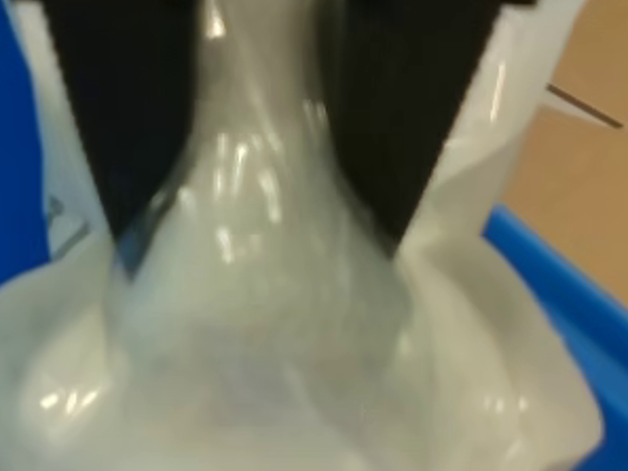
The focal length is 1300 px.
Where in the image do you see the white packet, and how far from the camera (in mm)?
(265, 442), 112 mm

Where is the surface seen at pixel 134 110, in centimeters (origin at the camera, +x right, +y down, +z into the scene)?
(-1.4, -1.0, 10.3)

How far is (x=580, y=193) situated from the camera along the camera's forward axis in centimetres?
40.5

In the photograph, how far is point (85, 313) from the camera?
117 mm

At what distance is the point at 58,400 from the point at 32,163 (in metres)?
0.181

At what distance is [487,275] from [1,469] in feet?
0.162

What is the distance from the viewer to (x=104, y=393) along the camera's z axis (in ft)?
0.371

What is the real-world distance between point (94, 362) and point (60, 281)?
0.010 m

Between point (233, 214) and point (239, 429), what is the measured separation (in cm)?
1.9

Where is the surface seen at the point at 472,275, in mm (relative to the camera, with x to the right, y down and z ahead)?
(15, 4, 126)

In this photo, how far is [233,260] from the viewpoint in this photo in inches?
4.22

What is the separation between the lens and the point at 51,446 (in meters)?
0.113

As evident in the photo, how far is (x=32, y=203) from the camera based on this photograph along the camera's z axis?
29.9 cm

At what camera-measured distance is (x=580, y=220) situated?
1.305 feet

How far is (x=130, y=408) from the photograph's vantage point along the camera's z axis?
0.368ft
